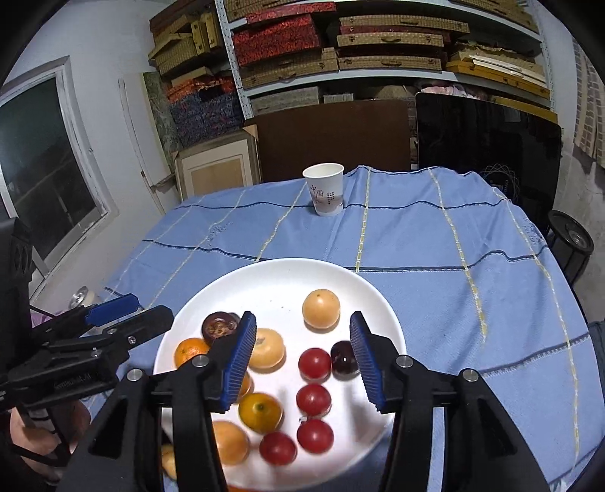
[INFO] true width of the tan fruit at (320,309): 0.04 meters
